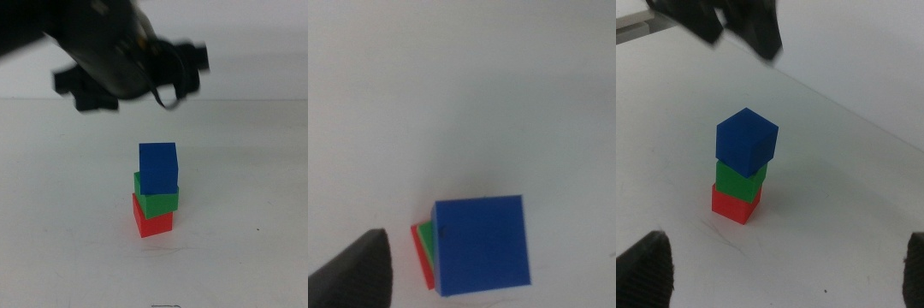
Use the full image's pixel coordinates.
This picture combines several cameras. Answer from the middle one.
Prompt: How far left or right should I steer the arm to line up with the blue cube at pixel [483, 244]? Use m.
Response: For the blue cube at pixel [483, 244]: 0.015m to the left.

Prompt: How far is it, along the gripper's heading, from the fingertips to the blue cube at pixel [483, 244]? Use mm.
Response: Something like 85mm.

